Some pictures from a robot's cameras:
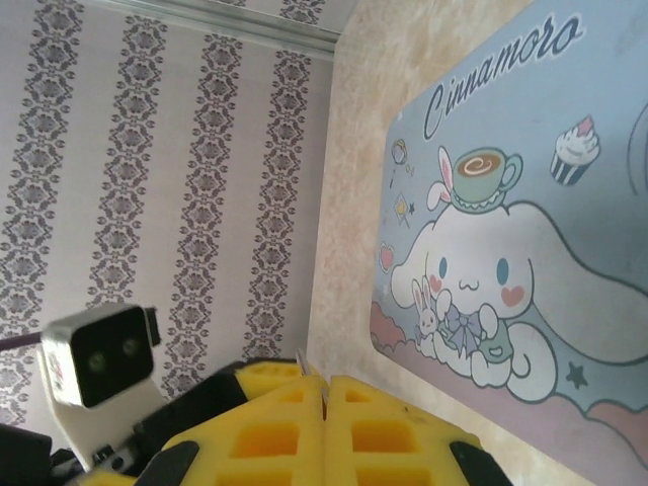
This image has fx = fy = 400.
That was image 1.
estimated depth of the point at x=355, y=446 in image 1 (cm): 7
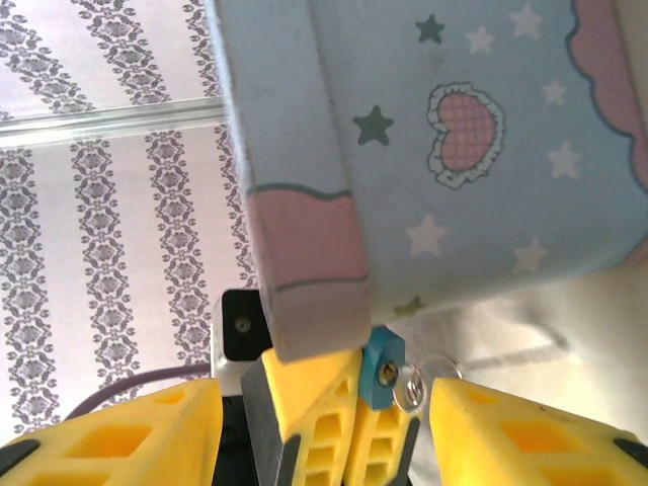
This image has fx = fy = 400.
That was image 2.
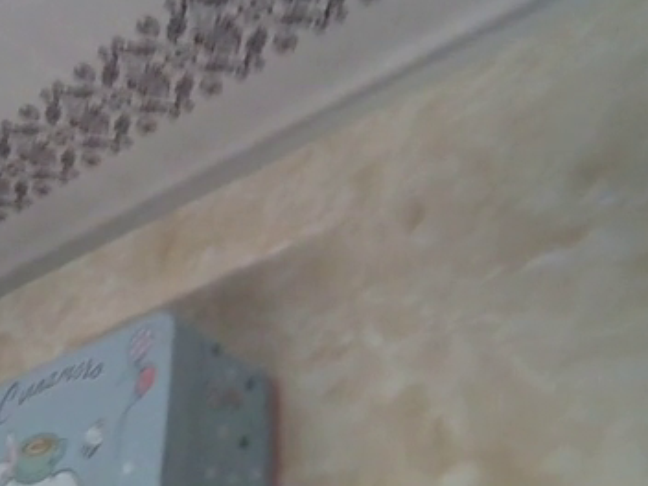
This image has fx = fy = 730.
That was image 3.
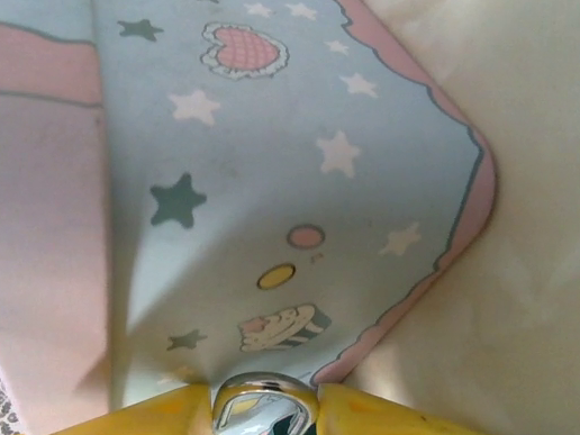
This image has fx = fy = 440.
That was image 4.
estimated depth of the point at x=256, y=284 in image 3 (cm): 40
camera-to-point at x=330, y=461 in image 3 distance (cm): 31
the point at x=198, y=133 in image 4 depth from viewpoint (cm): 6
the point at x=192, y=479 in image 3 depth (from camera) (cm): 27
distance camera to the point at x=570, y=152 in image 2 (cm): 7
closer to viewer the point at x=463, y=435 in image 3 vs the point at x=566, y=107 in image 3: point at x=463, y=435 in image 3
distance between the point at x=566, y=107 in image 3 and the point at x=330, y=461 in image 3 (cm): 19
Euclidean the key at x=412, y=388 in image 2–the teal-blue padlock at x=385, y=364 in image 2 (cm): 2
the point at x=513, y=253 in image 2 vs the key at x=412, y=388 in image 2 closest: point at x=513, y=253 in image 2
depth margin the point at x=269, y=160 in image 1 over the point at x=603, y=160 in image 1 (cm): 66
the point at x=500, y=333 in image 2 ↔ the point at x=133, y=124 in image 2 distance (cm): 80
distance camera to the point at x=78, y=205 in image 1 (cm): 66
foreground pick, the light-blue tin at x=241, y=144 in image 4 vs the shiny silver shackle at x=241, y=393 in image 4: light-blue tin
